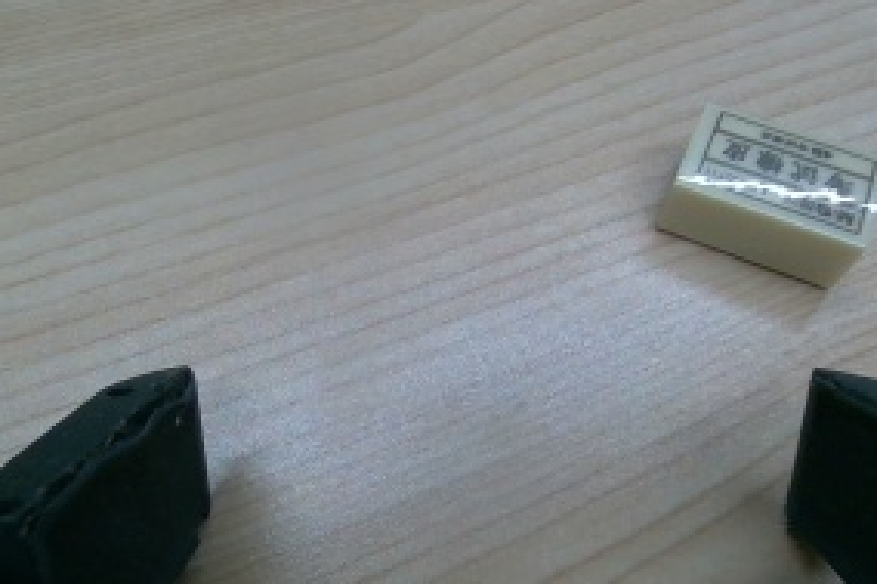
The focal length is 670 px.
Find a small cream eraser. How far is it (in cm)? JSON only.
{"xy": [773, 193], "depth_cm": 11.2}
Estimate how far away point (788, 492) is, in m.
0.10
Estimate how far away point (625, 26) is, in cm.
15.0
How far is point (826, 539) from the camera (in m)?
0.08
